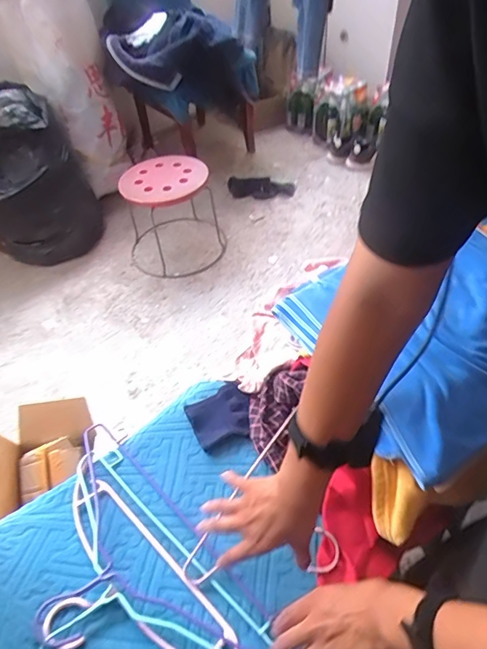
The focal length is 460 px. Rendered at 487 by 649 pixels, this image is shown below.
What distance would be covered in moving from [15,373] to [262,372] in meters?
0.98

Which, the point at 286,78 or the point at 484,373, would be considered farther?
the point at 286,78

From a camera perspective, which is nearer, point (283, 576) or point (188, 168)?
point (283, 576)

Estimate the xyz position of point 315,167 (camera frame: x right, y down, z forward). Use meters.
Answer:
(0.332, -0.723, 2.094)

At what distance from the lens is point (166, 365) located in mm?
1410

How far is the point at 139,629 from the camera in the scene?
0.55 meters

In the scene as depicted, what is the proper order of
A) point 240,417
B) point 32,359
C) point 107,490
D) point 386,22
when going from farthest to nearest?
point 386,22, point 32,359, point 240,417, point 107,490

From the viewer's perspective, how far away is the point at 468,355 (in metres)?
0.60

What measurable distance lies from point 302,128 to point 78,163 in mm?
1114

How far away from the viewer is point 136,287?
1.65m

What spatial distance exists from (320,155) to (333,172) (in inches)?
5.78

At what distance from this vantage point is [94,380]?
137.4 centimetres

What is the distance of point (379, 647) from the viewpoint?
408mm

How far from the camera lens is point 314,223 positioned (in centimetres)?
186.1

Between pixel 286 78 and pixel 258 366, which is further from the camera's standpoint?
pixel 286 78

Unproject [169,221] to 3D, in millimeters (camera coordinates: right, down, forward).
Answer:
(-310, -435, 1914)

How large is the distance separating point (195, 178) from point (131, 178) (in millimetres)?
221

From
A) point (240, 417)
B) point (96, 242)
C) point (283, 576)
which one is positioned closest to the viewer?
point (283, 576)

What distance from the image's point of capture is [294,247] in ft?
5.77

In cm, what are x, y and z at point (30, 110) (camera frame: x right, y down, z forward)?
(-74.2, -74.4, 158.4)

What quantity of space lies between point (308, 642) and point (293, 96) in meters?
2.25

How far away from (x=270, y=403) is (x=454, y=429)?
25.7 cm

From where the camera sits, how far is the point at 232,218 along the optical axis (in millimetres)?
1890
